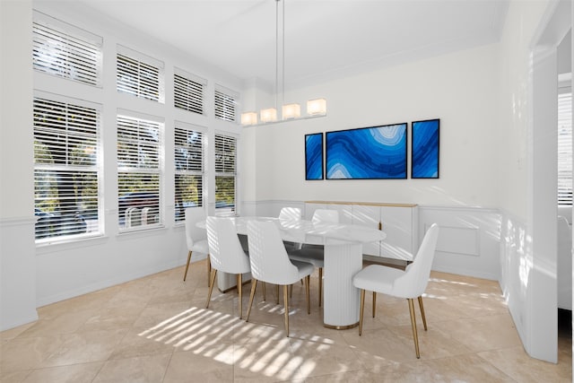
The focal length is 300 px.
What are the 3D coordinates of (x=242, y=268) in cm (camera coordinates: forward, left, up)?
(271, 40, -70)

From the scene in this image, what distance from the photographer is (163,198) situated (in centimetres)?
418

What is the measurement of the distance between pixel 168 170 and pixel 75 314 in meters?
2.03

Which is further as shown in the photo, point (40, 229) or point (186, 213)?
point (186, 213)

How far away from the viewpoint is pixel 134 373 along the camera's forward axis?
191 centimetres

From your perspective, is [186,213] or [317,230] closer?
[317,230]

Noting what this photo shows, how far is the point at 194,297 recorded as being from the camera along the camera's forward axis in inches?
126

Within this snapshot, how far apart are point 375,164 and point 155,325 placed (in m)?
3.58

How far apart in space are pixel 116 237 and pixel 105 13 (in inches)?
100

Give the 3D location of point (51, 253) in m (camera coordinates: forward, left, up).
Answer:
(3.04, 2.39, -0.63)

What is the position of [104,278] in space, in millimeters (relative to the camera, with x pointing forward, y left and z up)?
(3486, 2121, -1011)

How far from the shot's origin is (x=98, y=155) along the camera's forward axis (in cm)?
345

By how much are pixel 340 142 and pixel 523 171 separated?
287 centimetres

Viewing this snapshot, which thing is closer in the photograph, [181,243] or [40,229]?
[40,229]

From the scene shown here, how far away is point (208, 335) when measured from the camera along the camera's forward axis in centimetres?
240

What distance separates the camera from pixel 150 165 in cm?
403

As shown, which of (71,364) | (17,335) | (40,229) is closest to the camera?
(71,364)

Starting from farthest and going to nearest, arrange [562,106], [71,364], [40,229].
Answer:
[562,106] > [40,229] > [71,364]

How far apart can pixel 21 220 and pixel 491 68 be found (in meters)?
5.30

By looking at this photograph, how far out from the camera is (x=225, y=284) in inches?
131

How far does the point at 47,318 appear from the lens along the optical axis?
2688 mm

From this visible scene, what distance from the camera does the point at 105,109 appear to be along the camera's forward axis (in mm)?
3479

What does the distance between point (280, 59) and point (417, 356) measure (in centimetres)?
411
